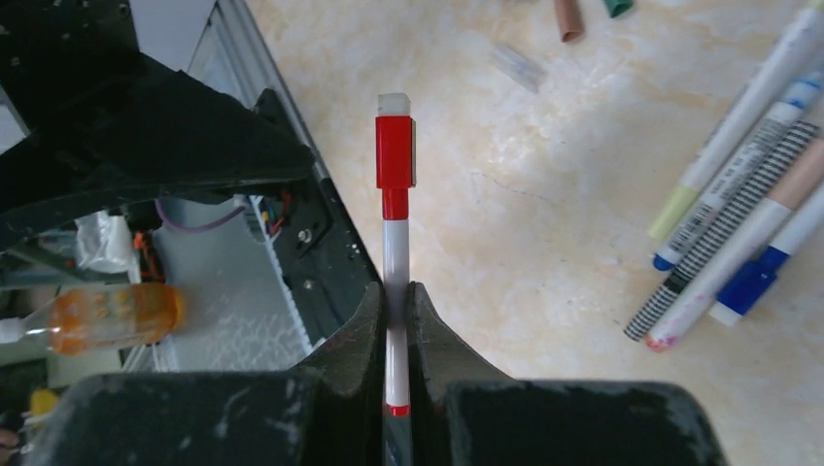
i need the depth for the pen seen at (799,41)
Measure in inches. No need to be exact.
about 7 inches
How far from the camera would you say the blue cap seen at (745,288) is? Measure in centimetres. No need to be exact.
about 20 centimetres
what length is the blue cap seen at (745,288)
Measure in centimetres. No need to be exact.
about 3 centimetres
